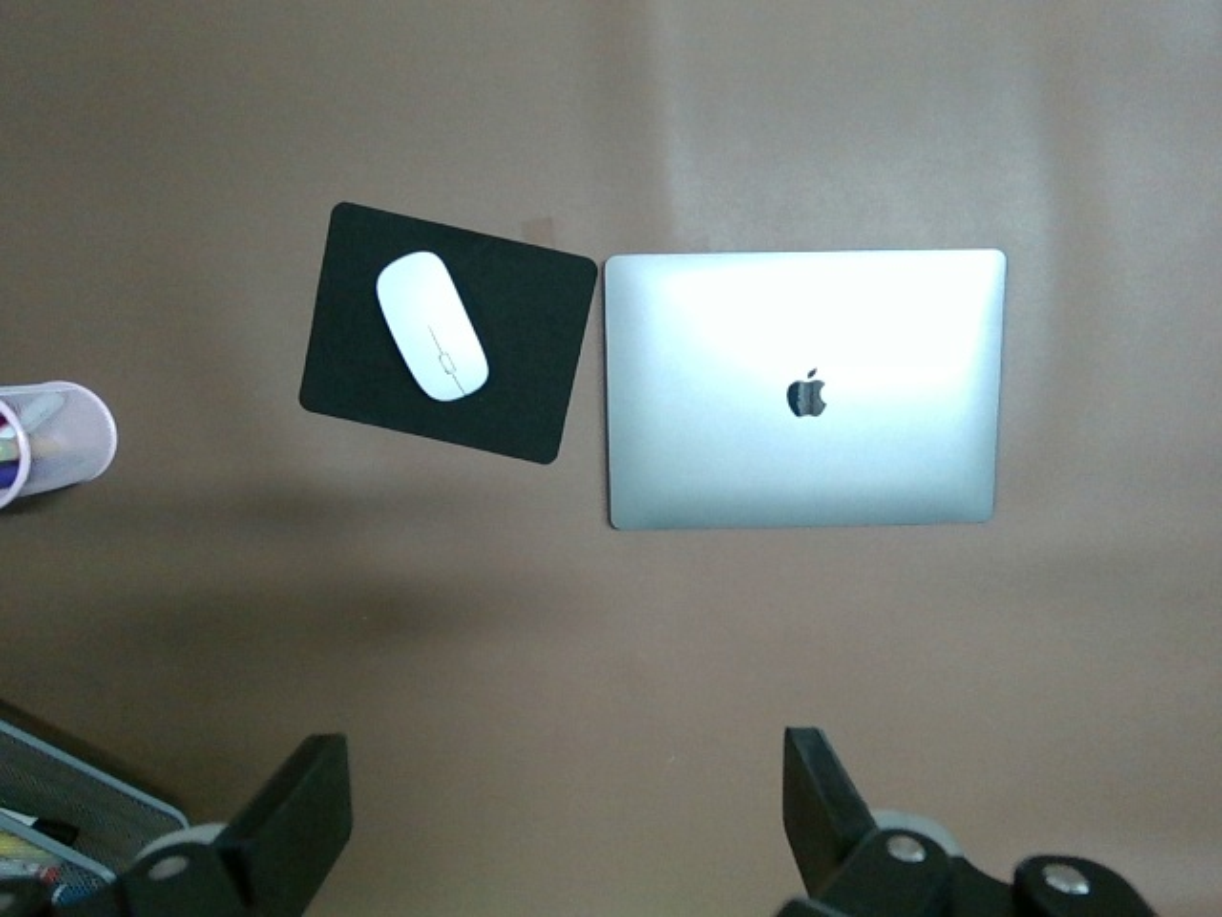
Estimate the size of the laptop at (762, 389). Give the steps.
Physical span ≈ 30.2 cm
Endpoints: (608, 392), (1000, 386)
Apparent span = √((1000 - 608)² + (392 - 386)²) = 392 px
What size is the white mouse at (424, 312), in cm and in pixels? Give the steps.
Physical span ≈ 11.2 cm
Endpoints: (400, 258), (461, 396)
Apparent span = √((461 - 400)² + (396 - 258)²) = 151 px
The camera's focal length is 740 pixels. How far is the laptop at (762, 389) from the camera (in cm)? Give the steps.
Distance = focal length · physical span / apparent span = 740 · 30.2 / 392 = 57.0 cm
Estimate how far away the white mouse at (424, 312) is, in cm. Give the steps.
Distance = focal length · physical span / apparent span = 740 · 11.2 / 151 = 54.9 cm
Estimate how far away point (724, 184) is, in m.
0.555
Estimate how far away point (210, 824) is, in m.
0.634
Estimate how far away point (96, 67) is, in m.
0.548
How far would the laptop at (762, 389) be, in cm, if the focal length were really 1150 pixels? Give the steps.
Distance = focal length · physical span / apparent span = 1150 · 30.2 / 392 = 88.6 cm
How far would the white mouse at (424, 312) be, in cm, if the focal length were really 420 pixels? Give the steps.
Distance = focal length · physical span / apparent span = 420 · 11.2 / 151 = 31.2 cm
